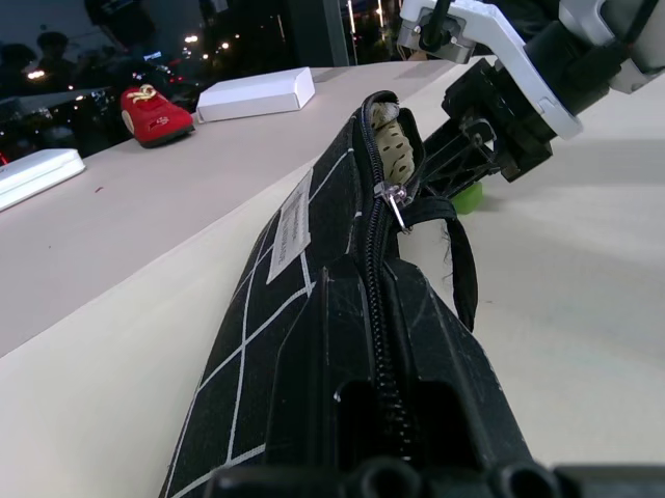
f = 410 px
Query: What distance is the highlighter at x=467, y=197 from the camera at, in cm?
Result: Close to 27.1cm.
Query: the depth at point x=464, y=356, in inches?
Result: I'd say 2.6in.
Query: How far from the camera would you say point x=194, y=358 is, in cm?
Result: 22.0cm or so.
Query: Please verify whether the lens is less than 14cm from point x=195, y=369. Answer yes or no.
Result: no
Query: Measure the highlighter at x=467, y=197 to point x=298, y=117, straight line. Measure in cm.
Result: approx 39.3cm
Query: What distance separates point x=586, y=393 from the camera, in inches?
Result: I'd estimate 6.3in.
